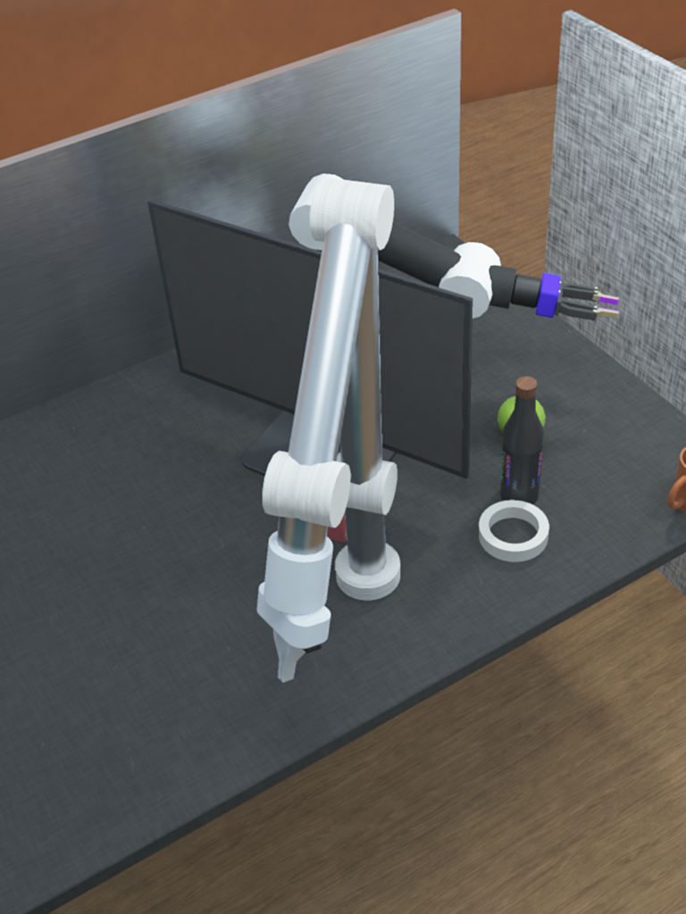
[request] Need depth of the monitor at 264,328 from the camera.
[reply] Estimated at 1.9 m.
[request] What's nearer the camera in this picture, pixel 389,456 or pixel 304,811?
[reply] Pixel 389,456 is the nearer one.
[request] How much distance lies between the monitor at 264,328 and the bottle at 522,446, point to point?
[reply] Straight line: 0.4 m.
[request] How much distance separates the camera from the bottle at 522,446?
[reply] 1.8 m, roughly.
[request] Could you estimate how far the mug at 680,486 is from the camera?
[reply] About 1.8 m.
